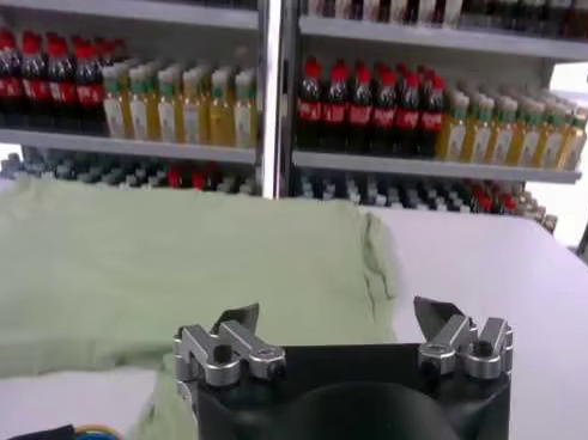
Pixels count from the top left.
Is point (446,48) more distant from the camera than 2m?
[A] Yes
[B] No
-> [B] No
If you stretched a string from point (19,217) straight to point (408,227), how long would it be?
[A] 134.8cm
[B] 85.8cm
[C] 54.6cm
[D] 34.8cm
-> [C] 54.6cm
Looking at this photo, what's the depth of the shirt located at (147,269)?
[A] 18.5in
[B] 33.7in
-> [A] 18.5in
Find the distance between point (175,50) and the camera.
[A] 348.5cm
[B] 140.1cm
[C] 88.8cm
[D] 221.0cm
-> [B] 140.1cm
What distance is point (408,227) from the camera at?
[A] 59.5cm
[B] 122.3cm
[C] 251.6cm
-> [A] 59.5cm
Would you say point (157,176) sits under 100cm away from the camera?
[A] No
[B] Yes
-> [A] No
